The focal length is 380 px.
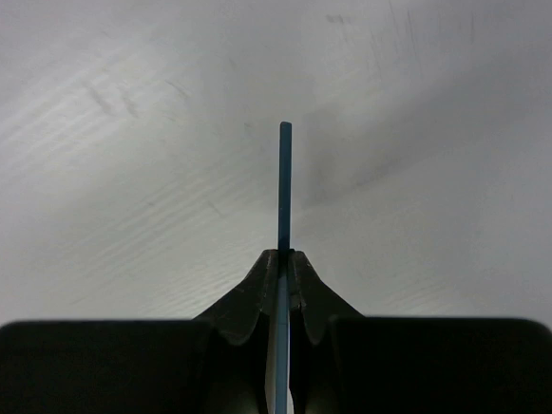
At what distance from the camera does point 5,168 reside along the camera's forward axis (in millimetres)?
161

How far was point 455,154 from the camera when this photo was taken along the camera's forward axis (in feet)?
0.52

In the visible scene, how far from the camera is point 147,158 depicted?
159 millimetres

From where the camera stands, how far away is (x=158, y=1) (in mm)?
138

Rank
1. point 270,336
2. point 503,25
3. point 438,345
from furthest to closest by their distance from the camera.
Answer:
point 503,25
point 270,336
point 438,345

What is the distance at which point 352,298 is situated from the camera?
0.602ft

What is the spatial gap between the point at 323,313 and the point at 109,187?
121 mm

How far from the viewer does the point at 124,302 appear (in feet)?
0.61

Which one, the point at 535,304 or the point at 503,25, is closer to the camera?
the point at 503,25

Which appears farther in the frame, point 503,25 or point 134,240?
point 134,240

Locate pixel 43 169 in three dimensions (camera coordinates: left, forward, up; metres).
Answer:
(0.100, 0.161, 0.016)

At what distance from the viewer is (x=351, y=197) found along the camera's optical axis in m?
0.17

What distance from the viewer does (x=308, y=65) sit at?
0.477 feet

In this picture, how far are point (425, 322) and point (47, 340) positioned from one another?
0.03 meters

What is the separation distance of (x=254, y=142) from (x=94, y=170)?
70 millimetres

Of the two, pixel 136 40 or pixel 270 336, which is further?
pixel 136 40

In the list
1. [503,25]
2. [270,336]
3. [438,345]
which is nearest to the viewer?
[438,345]

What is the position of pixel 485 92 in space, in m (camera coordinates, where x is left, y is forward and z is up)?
(-0.085, 0.148, 0.046)

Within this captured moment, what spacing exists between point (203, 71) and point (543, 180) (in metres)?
0.15

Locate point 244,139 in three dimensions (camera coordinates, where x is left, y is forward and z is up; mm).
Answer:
(13, 156, 28)

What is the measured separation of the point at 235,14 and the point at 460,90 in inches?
3.67

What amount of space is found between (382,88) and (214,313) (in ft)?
0.36

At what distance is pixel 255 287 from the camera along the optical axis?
10.2 centimetres
